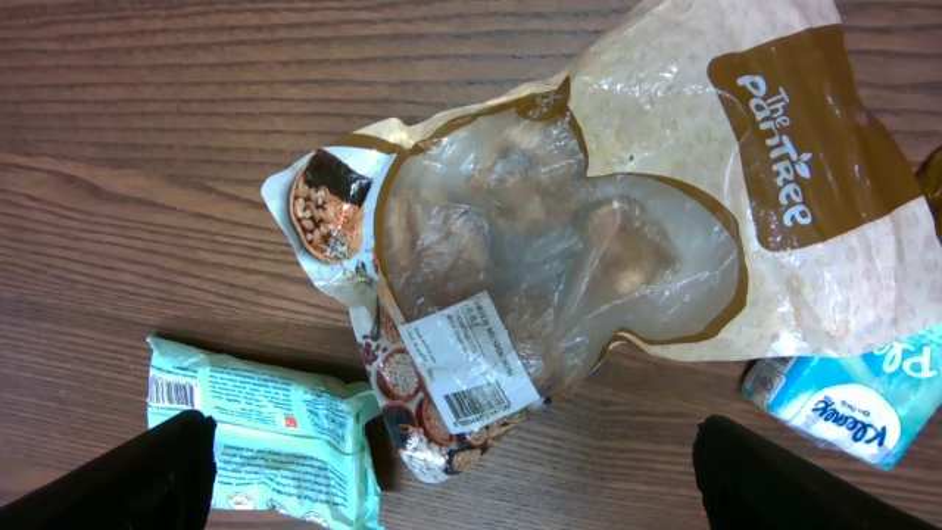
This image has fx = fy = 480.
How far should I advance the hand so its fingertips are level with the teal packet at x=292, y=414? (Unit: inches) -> Roughly 3.5 inches.
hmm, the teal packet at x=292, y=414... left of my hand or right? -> Left.
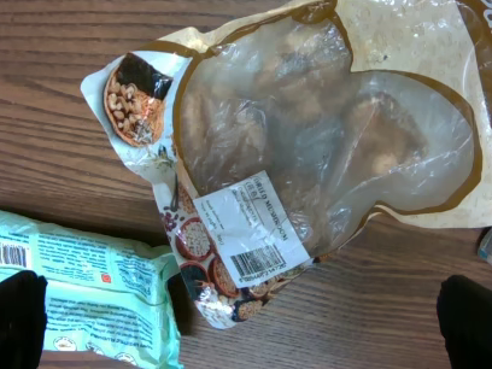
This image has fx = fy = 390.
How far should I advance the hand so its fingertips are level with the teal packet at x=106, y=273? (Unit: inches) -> Roughly 3.4 inches.
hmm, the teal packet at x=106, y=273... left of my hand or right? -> Left.
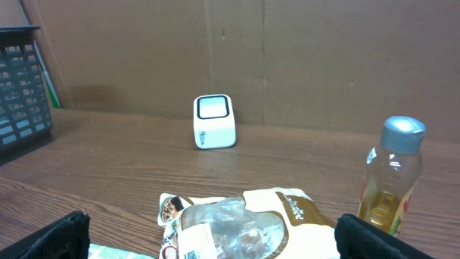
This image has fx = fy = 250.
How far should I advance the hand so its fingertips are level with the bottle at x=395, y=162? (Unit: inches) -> Roughly 5.4 inches.
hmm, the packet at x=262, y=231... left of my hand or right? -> Right.
